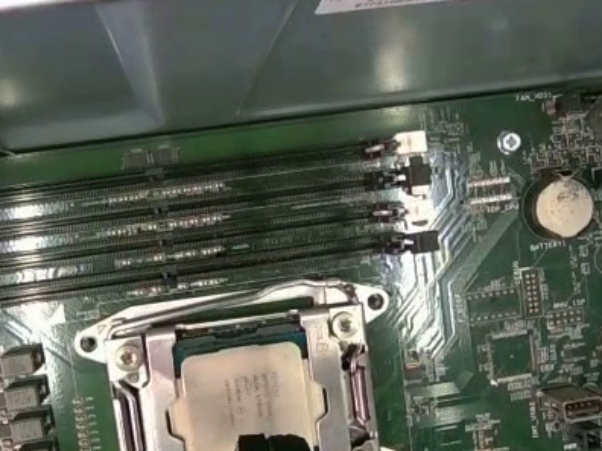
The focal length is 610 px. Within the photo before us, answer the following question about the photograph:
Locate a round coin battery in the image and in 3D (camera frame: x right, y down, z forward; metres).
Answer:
[558,205], at (0.084, -0.006, 0.209)

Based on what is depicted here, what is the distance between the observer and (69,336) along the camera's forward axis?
7.27 inches

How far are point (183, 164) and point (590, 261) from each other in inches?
5.62

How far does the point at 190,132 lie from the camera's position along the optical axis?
0.190m

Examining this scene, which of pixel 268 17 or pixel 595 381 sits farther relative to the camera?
pixel 595 381

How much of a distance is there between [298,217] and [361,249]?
0.023 metres

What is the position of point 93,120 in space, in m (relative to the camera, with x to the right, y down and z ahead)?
(-0.060, -0.030, 0.169)

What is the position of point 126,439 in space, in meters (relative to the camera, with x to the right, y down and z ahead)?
(-0.055, 0.068, 0.185)

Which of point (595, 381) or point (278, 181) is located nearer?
point (278, 181)

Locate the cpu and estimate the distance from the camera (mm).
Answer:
[247,404], 188 mm

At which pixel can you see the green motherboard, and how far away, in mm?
(506, 346), 213 mm

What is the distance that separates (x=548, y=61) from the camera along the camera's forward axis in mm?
169

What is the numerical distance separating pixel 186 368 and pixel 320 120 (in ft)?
0.293

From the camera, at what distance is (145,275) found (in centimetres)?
18.8

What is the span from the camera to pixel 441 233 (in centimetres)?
20.8

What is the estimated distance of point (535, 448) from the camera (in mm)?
217

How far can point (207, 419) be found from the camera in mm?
187

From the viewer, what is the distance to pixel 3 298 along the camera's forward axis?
0.588 ft

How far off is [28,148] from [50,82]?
0.067 meters

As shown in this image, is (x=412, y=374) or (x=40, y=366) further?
(x=412, y=374)
